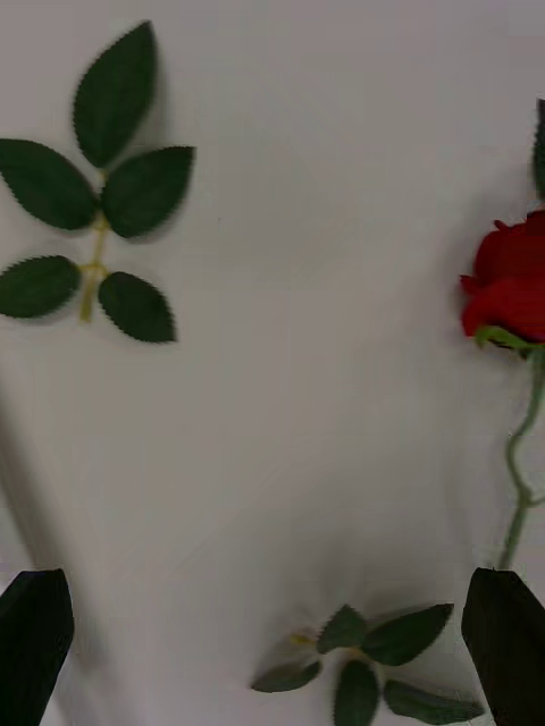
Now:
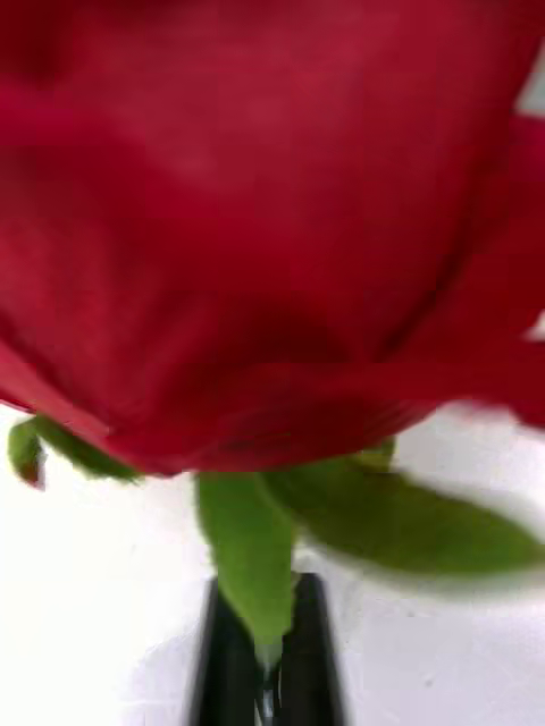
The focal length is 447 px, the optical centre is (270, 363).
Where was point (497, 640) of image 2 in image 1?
out of view
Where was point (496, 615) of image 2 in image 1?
out of view
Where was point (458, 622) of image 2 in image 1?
out of view
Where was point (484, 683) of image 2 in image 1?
out of view
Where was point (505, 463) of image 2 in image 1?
out of view
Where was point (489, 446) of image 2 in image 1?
out of view
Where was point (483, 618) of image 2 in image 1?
out of view
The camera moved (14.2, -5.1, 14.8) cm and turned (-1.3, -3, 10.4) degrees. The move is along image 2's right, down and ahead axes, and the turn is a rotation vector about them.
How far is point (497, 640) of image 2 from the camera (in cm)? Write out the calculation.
In image 1: out of view, so can't triangulate
Depth by eye ≈ 11.2 cm
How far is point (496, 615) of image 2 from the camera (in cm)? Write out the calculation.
In image 1: out of view, so can't triangulate
Depth by eye ≈ 11.1 cm
